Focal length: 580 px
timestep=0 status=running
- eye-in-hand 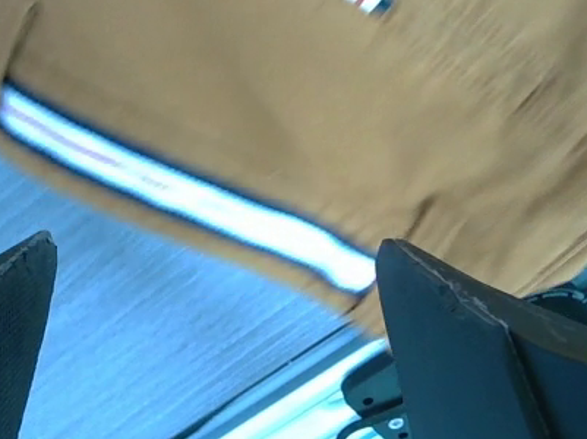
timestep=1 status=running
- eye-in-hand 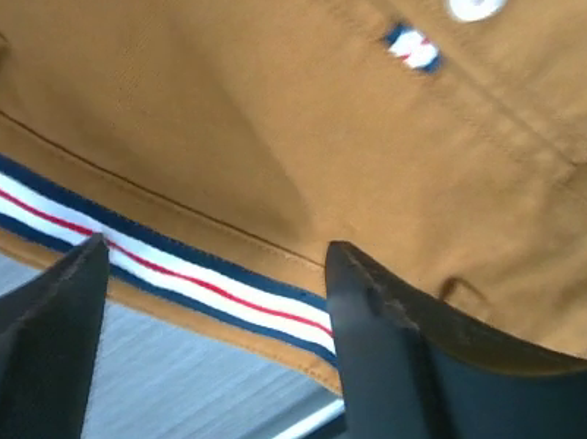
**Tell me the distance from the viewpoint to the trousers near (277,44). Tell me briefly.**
Roughly 14 cm from the viewpoint.

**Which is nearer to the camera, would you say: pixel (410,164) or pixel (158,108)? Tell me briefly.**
Going with pixel (158,108).

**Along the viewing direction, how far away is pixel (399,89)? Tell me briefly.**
Around 16 cm.

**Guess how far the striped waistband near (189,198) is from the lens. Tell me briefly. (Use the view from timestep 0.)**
24 cm or so.

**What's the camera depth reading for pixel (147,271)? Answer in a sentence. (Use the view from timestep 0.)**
That's 26 cm.

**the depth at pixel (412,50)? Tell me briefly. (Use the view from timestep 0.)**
23 cm or so.

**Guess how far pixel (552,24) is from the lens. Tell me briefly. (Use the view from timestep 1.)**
16 cm, roughly.

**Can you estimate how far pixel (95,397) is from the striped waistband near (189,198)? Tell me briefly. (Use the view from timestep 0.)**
Around 13 cm.

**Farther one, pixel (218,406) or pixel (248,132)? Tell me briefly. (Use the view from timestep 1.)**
Pixel (218,406).

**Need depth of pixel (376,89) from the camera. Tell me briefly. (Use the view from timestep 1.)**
About 16 cm from the camera.

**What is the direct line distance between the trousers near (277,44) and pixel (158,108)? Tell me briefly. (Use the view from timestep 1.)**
3 cm

